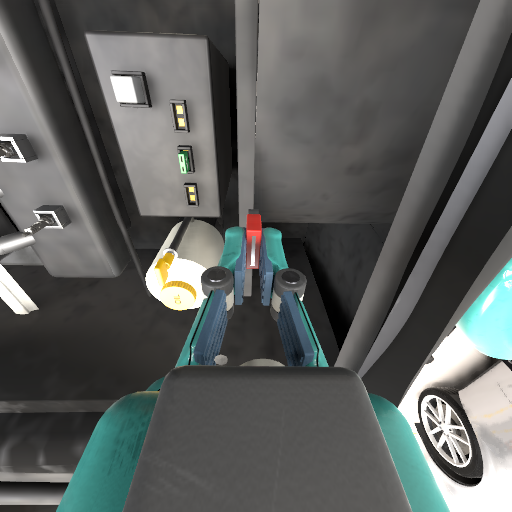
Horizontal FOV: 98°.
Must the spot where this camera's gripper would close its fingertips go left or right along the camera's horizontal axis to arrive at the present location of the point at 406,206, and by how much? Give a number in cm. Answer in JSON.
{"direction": "right", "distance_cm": 9.6}

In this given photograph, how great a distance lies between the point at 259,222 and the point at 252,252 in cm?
1.9

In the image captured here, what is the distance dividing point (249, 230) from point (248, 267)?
0.090 feet

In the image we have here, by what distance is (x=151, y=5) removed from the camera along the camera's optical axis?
1.578ft

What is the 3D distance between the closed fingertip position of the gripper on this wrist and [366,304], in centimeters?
11.4

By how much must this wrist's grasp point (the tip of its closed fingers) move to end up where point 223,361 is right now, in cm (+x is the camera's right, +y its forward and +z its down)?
(-0.4, -9.9, 1.8)

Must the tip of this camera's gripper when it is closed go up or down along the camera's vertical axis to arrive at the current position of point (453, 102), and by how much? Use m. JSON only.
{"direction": "up", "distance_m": 0.076}

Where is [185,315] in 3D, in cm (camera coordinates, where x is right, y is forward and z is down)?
(-19.5, 61.3, 16.5)

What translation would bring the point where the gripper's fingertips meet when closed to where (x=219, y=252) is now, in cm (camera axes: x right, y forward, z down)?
(-8.8, 41.0, -0.9)

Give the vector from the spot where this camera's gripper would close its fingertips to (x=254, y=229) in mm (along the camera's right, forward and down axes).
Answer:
(1, -8, -15)

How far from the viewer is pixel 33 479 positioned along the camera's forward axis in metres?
0.278

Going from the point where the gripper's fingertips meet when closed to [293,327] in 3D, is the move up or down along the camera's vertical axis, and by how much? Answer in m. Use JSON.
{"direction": "down", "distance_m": 0.027}

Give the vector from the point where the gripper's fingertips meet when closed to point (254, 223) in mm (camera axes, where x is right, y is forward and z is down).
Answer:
(1, -2, -20)

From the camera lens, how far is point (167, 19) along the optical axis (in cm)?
49.4

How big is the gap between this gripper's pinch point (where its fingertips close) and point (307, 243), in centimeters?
86.3

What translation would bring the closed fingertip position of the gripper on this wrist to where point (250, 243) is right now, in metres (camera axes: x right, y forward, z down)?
(-0.001, -0.004, -0.008)

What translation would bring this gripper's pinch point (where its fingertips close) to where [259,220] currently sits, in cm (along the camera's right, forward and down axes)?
(0.4, 0.1, -2.2)

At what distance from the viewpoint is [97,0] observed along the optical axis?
475 mm

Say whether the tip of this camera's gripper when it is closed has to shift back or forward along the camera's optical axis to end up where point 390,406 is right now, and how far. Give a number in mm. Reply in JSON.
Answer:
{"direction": "back", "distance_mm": 86}
